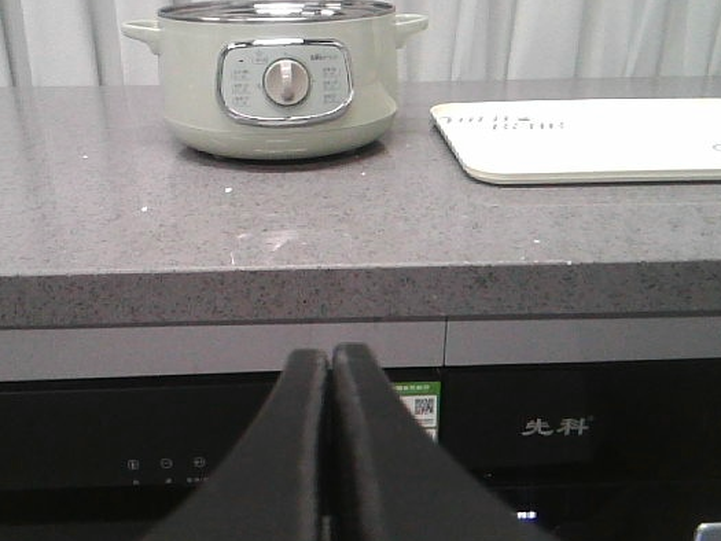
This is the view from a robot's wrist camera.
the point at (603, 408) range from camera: 50.7 centimeters
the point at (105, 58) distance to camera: 99.8 centimeters
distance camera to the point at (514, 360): 48.4 centimeters
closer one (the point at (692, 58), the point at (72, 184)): The point at (72, 184)
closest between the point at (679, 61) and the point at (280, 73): The point at (280, 73)
